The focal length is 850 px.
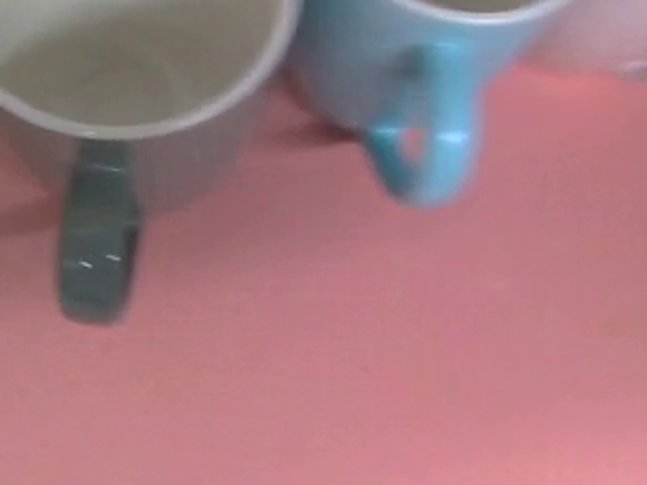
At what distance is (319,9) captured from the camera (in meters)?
0.222

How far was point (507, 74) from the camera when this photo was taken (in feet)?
1.032

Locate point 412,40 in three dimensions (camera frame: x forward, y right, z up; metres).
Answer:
(0.207, 0.022, 0.050)

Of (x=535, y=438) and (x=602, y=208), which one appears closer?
(x=535, y=438)

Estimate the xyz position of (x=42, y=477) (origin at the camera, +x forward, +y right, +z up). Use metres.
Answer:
(0.250, -0.082, -0.069)

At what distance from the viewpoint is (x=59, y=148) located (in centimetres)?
18.5

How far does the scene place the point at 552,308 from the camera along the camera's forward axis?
29.2 centimetres

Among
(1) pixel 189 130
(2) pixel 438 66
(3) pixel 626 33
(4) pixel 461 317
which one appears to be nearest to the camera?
(1) pixel 189 130

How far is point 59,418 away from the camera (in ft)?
0.836

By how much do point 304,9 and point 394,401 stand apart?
0.415 feet

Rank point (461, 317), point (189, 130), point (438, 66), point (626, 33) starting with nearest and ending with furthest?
1. point (189, 130)
2. point (438, 66)
3. point (626, 33)
4. point (461, 317)

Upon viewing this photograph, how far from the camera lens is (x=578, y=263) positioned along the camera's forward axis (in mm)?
298

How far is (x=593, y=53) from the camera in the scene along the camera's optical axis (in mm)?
285

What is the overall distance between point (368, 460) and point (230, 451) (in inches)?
1.72

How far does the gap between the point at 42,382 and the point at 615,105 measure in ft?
0.745

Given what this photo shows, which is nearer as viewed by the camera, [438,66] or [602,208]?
[438,66]

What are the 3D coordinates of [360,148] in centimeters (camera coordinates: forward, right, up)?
(29.5, 1.3, 3.3)

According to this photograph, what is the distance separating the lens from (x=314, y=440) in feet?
0.872

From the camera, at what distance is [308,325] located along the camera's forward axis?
0.904 feet

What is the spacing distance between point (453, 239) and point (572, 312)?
0.162 ft

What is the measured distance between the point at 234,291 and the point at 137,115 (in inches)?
2.62

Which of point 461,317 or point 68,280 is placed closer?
point 68,280
